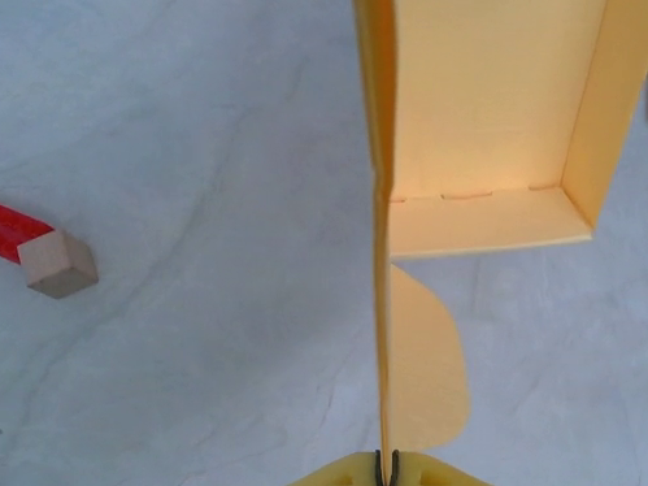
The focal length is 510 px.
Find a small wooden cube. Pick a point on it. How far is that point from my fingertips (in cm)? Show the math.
Where the fingertips would meet: at (387, 483), depth ≈ 9.3 cm
Small wooden cube: at (57, 263), depth ≈ 31.4 cm
Forward = object depth - fingertip depth = 31.4 - 9.3 = 22.1 cm
Right of the fingertips ≈ -20.3 cm
Down from the fingertips ≈ -5.2 cm
Total distance = sqrt(forward^2 + right^2 + down^2) = sqrt(22.1^2 + (-20.3)^2 + (-5.2)^2) = 30.5 cm
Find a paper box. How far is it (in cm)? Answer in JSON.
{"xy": [504, 79], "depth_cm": 21.7}
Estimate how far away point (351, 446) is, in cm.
30.3
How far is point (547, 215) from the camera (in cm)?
24.6
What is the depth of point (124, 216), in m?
0.356
